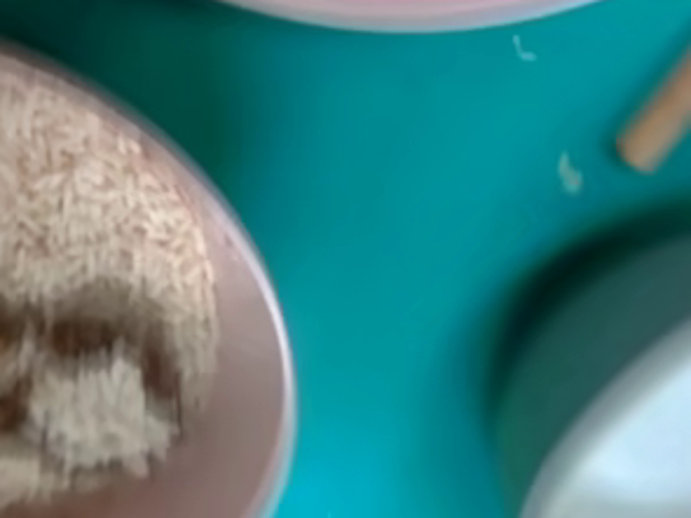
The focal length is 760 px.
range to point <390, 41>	144 millimetres
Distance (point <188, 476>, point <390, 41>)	90 millimetres
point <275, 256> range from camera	157 millimetres
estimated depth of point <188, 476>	141 millimetres
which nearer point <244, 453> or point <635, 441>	point <244, 453>
